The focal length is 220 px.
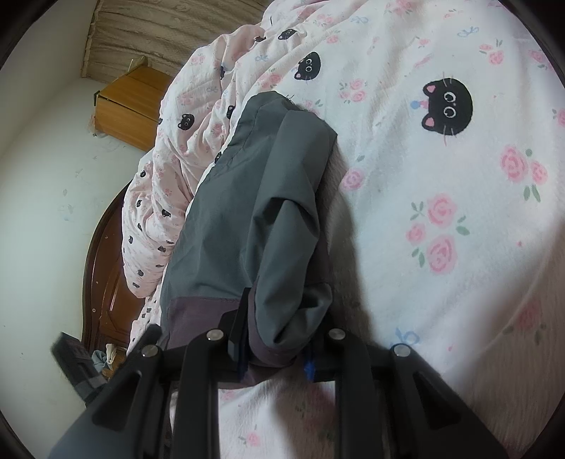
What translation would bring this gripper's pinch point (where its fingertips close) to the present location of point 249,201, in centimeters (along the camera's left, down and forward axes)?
(1.8, -5.9, 0.6)

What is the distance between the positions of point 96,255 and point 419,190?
5.784 feet

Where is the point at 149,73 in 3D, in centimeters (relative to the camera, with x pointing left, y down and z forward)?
(122.5, -157.7, 136.6)

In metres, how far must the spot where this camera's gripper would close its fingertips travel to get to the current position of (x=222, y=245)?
0.048

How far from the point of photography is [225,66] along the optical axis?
0.273 metres

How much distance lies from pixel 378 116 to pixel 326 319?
0.108 meters

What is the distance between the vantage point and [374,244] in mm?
82

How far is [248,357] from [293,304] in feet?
0.101

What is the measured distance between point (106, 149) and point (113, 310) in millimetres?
1396

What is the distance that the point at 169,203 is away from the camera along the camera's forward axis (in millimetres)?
508

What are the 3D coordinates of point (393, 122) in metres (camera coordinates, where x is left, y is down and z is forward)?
(-0.059, -0.057, 0.086)

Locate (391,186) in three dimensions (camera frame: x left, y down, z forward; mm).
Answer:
(-49, -22, 81)

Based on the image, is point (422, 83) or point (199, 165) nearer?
point (422, 83)

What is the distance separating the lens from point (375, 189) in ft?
0.290

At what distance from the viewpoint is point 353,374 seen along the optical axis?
55 millimetres

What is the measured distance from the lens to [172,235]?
0.597 metres

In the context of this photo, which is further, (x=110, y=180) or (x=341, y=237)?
(x=110, y=180)

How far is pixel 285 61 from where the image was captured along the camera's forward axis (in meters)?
0.174

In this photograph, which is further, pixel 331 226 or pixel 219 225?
pixel 219 225

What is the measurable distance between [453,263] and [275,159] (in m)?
0.094

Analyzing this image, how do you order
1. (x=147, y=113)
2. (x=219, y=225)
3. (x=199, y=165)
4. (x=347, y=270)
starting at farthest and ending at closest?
(x=147, y=113), (x=199, y=165), (x=219, y=225), (x=347, y=270)

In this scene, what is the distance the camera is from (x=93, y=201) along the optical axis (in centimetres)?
126.6

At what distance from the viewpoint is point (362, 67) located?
0.111 m

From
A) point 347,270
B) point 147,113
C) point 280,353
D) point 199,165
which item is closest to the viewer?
point 280,353

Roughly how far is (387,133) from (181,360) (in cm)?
13.5

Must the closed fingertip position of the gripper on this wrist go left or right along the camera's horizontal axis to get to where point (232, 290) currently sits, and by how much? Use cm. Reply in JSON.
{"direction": "left", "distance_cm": 2.9}

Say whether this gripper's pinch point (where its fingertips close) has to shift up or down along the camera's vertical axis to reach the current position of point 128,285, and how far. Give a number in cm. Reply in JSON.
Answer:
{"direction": "down", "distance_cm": 18.7}
